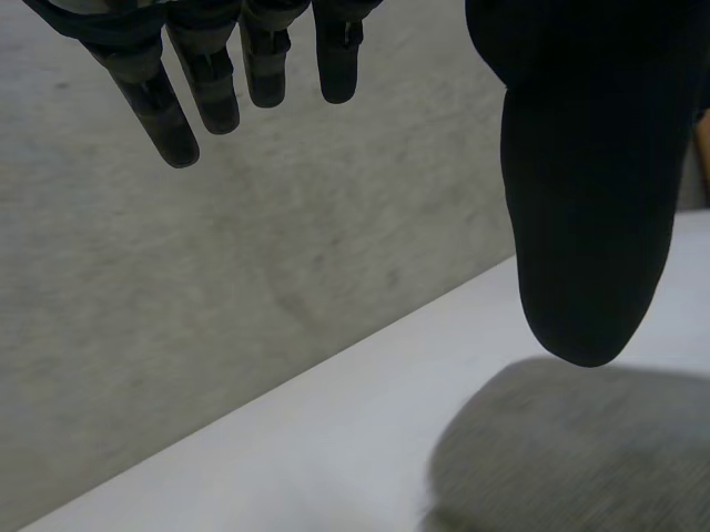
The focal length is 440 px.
Along the camera's viewing axis, the spot at 17,251 is 524 millimeters out.
Between the spot at 371,32 and the spot at 20,270, the one more in the foreground is the spot at 20,270.
Of the spot at 85,384 and the spot at 433,85, the lower depth value goes to the spot at 85,384.
Compared with the spot at 302,478, the spot at 104,135 is farther from the lens by 148 millimeters.
